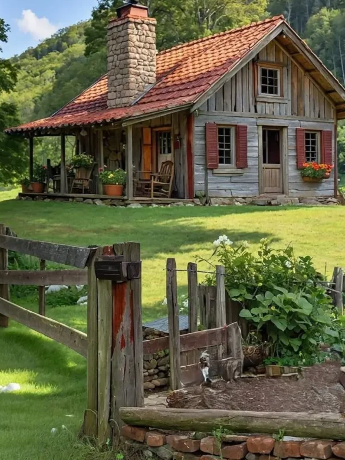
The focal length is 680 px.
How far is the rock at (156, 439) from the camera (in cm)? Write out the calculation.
Endpoints: (145, 439), (166, 439)
Real size: about 12.8 cm
Size in the image = 166 - 145 = 21 px
Distance = focal length * real size / size in the image = 680 * 12.8 / 21 = 414.5 cm
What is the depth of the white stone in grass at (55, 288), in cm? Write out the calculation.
Endpoints: (45, 290), (68, 287)
Real size: about 34.8 cm
Size in the image = sqrt((68 - 45)^2 + (290 - 287)^2) = 23 px
Distance = focal length * real size / size in the image = 680 * 34.8 / 23 = 1028.9 cm
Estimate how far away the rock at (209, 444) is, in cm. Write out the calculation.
Endpoints: (199, 445), (220, 445)
Real size: about 12.5 cm
Size in the image = 220 - 199 = 21 px
Distance = focal length * real size / size in the image = 680 * 12.5 / 21 = 404.8 cm
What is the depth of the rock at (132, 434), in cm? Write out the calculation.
Endpoints: (121, 430), (145, 436)
Real size: about 15.9 cm
Size in the image = sqrt((145 - 121)^2 + (436 - 430)^2) = 25 px
Distance = focal length * real size / size in the image = 680 * 15.9 / 25 = 432.5 cm
